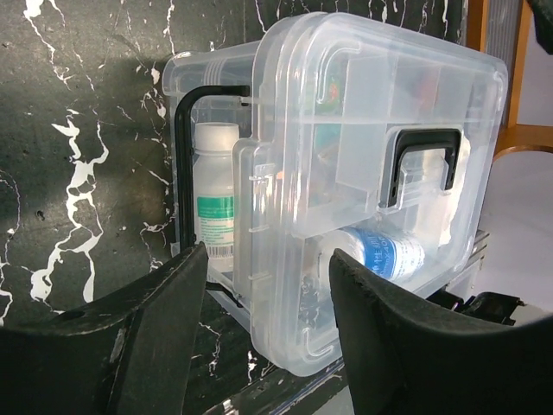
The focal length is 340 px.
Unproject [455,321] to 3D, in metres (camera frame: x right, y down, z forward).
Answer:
(0.038, 0.023, 0.068)

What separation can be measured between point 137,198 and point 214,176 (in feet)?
0.187

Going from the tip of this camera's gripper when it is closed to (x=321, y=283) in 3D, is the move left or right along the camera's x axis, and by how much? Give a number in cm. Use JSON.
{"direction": "right", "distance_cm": 2.6}

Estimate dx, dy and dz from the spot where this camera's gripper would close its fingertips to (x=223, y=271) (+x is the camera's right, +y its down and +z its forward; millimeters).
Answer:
(-28, 21, 69)

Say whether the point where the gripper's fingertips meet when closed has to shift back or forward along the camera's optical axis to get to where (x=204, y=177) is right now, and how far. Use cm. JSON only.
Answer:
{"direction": "forward", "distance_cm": 6.6}

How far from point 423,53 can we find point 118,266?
225 millimetres

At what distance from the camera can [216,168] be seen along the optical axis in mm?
215

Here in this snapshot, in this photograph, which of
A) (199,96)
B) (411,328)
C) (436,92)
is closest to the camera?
(411,328)

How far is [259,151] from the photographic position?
12.1 centimetres

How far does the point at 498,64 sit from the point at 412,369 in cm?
24.8

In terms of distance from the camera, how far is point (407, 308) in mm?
79

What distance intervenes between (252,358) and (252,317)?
0.726 feet

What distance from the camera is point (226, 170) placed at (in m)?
0.216

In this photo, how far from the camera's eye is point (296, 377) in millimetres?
416

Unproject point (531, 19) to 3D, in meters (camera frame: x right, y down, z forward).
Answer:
(0.410, -0.298, 0.526)

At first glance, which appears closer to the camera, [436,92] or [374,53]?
[374,53]

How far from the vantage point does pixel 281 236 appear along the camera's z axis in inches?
5.32

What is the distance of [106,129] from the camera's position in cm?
20.3

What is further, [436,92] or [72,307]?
[72,307]

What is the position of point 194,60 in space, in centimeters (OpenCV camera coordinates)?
(-4.3, -8.5, 19.2)

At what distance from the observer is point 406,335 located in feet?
0.205

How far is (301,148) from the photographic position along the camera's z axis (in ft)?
0.417

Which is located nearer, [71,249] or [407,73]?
[407,73]

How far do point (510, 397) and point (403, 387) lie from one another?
0.089 feet

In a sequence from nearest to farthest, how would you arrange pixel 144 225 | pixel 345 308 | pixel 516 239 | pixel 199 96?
pixel 345 308, pixel 199 96, pixel 144 225, pixel 516 239

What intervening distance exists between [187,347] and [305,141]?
8.5 centimetres

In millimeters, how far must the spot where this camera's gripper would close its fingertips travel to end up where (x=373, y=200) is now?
62
